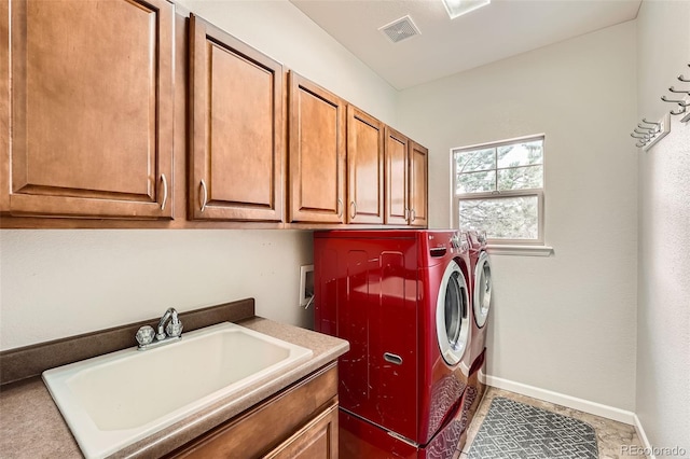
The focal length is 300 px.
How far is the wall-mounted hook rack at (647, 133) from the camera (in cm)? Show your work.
Endpoints: (634, 144), (670, 115)
Actual span ≈ 25.7 cm
Span in the image = sqrt((670 - 634)^2 + (144 - 115)^2) = 46 px
Distance = focal length * actual span / span in the image = 300 * 25.7 / 46 = 167.6 cm
